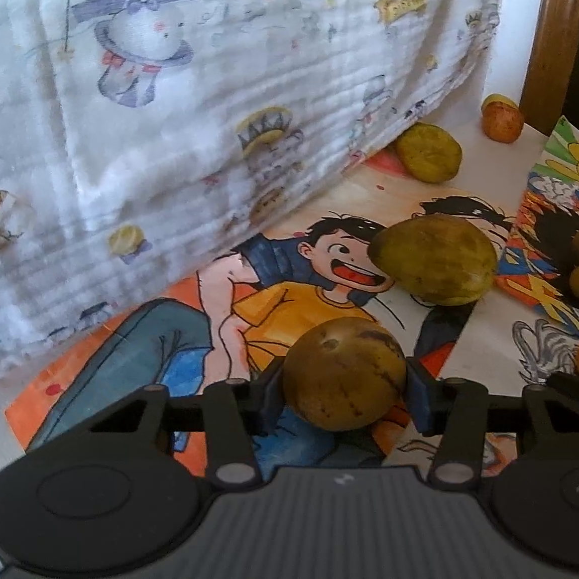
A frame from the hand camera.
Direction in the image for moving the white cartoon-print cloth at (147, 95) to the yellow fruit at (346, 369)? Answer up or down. down
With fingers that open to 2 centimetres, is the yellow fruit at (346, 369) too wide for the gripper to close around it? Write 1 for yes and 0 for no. 1
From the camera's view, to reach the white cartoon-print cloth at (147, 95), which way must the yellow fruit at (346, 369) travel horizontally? left
